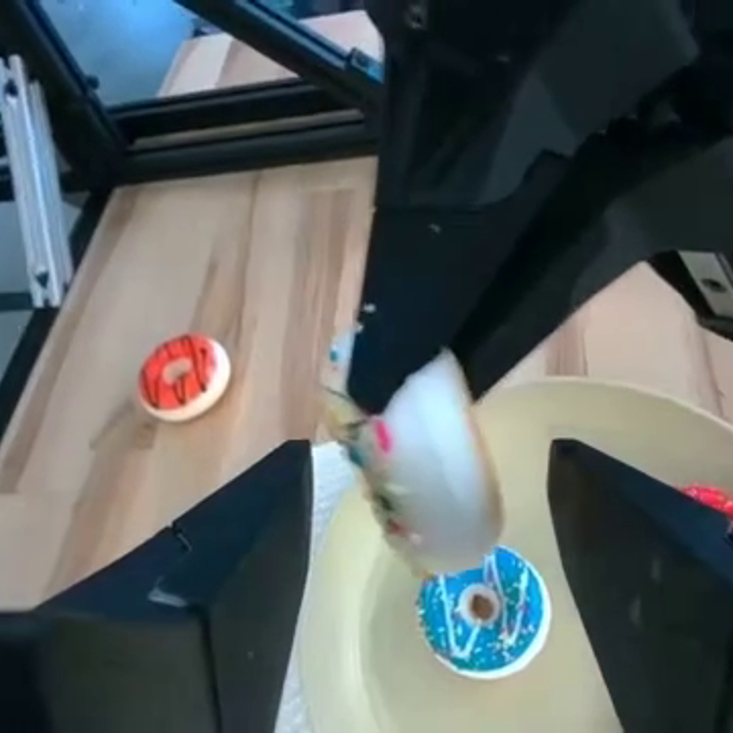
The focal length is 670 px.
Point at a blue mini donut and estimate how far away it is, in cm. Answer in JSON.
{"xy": [487, 648], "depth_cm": 23.7}
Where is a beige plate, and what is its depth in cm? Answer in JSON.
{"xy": [377, 685], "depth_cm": 25.3}
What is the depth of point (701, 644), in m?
0.07
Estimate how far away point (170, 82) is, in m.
0.53
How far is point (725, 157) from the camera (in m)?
0.11
